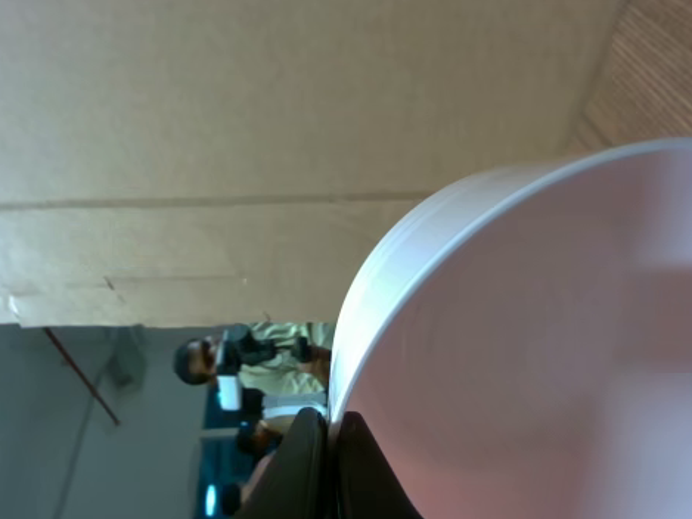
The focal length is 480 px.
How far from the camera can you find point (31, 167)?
0.306 m

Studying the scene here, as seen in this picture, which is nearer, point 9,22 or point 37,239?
point 9,22

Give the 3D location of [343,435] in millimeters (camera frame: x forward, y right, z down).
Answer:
(80, -1, 30)

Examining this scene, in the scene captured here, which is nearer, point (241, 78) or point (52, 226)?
point (241, 78)

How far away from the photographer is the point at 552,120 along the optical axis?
318 millimetres

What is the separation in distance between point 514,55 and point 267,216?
0.193 meters

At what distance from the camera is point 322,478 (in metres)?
0.071

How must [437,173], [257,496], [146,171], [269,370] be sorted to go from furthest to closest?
1. [269,370]
2. [437,173]
3. [146,171]
4. [257,496]

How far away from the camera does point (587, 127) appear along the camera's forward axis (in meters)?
0.304

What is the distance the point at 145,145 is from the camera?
304mm

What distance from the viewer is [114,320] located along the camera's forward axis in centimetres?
42.5

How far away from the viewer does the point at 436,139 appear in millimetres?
320

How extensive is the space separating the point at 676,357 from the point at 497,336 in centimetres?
4.9

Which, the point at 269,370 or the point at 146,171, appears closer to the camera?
the point at 146,171

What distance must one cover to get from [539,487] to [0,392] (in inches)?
141.57

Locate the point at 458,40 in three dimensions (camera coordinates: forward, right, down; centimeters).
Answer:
(27.6, 6.4, -12.5)

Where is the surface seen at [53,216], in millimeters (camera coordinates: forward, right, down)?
(336, -210, -31)

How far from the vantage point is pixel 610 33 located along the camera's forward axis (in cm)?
27.6

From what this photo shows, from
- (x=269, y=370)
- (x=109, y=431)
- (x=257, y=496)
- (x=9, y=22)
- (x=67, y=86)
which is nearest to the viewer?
(x=257, y=496)

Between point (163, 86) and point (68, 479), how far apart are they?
3.760 metres

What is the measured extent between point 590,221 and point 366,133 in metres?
0.207

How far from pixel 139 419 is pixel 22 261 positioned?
3.634 meters

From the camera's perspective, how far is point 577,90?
11.96 inches
